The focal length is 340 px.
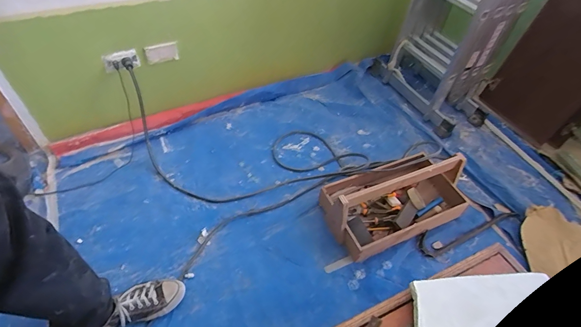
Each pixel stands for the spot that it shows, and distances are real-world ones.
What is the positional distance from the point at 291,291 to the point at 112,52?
1038 mm

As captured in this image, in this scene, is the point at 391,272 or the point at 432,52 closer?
the point at 391,272

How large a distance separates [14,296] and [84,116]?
2.735 feet

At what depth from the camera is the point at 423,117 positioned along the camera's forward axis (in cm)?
155.2

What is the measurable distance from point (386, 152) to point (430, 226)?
1.176ft

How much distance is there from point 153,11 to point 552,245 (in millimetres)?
1600

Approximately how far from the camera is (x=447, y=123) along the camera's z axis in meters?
1.44

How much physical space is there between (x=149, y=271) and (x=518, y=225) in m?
1.25

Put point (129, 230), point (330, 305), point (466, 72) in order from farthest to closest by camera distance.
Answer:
point (466, 72) → point (129, 230) → point (330, 305)

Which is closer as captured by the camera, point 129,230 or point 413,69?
point 129,230

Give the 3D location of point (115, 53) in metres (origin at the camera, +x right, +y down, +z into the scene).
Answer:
(-0.632, -0.398, 1.220)

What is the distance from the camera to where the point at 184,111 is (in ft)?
4.95

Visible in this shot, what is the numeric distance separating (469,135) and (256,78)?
3.258ft

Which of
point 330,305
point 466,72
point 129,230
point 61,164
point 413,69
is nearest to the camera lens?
point 330,305

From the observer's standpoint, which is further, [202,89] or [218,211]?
[202,89]

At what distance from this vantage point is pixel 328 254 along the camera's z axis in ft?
3.62

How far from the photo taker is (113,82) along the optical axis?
4.114 ft

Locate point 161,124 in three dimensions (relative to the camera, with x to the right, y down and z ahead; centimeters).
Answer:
(-55.8, -16.8, 145.7)

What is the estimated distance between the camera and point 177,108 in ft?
4.97

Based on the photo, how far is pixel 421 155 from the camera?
4.125 feet

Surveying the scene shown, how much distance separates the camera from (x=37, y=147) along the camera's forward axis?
1.31m

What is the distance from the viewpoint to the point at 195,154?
1.38 m

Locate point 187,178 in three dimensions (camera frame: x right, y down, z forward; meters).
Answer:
(-0.390, 0.059, 1.281)
